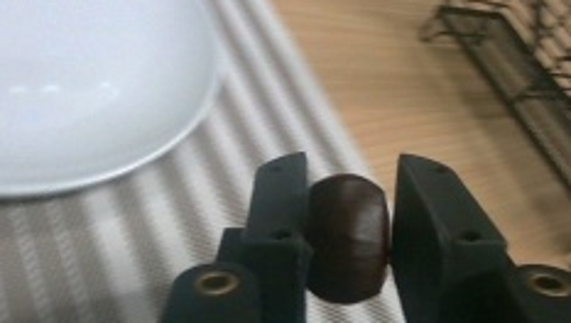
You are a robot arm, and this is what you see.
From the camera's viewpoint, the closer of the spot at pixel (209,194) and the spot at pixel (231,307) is the spot at pixel (231,307).
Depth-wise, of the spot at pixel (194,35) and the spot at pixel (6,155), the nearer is the spot at pixel (6,155).
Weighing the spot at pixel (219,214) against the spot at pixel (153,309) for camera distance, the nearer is the spot at pixel (153,309).
